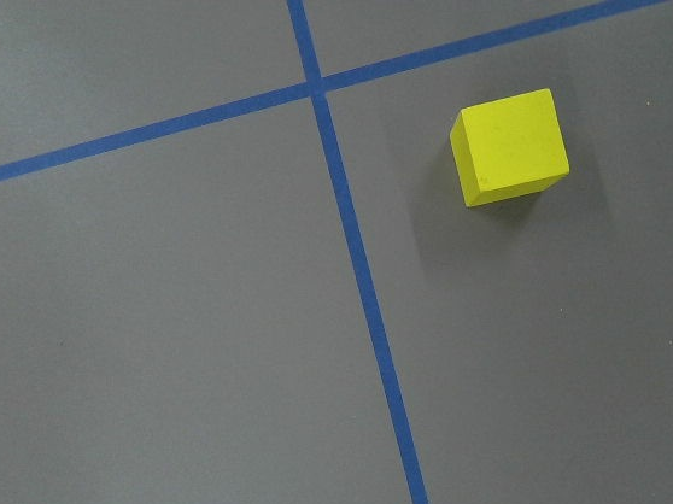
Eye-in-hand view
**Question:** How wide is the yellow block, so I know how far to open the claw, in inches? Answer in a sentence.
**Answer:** I'd estimate 2.5 in.

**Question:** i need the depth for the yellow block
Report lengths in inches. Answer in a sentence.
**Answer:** I'd say 12.2 in.

